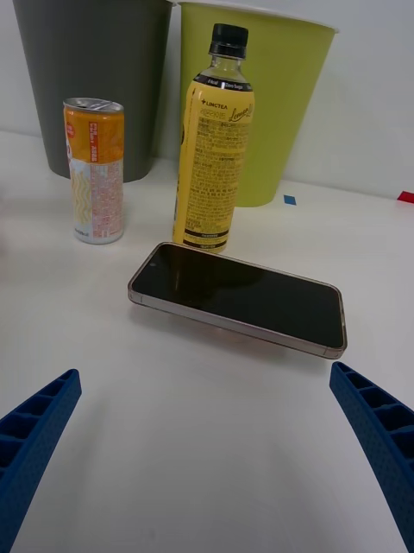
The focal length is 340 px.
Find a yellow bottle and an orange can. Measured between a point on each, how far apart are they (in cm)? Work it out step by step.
Yellow bottle: at (214, 147), depth ≈ 30.2 cm
Orange can: at (96, 168), depth ≈ 31.1 cm
Gap in the image plane ≈ 11.0 cm
Depth gap = 31.1 - 30.2 = 0.9 cm
Total distance = √(gap in the image plane² + depth gap²) = √(11.0² + 0.9²) = 11.0 cm
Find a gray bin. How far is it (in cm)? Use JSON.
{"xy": [96, 78], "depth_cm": 40.9}
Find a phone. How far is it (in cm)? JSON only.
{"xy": [236, 295], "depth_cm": 26.0}
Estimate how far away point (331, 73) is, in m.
0.54
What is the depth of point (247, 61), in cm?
38.5
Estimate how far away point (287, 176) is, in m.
0.65
